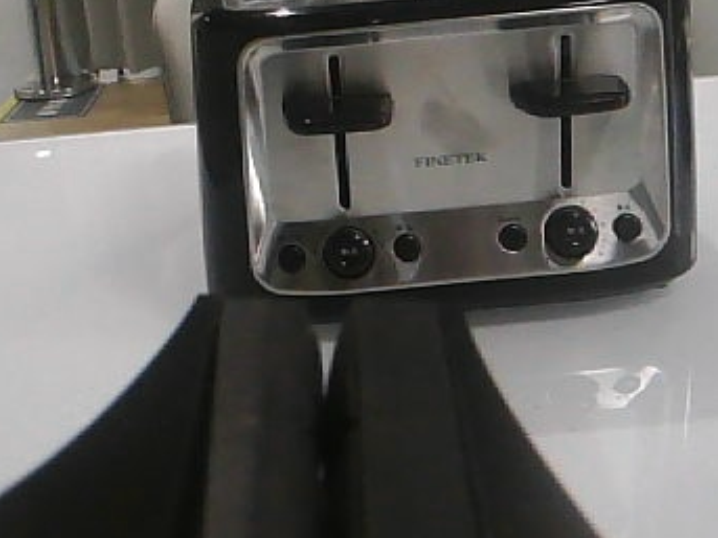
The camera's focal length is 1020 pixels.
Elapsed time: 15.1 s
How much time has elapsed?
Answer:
15.1 seconds
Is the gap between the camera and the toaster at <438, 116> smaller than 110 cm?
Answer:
yep
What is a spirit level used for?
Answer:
A spirit level is used to check whether a surface is perfectly horizontal or vertical.
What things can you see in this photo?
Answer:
I can see a toaster, a glossy white table, dark gripper fingers, and a metal pole stand in the background.
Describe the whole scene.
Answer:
A black and silver appliance with two levers and a row of round controls sits on a shiny white surface. The dark fingers of a gripper reach in from the bottom of the view. Behind the surface, part of a room is visible, with a metal pole on a flat base at the left.
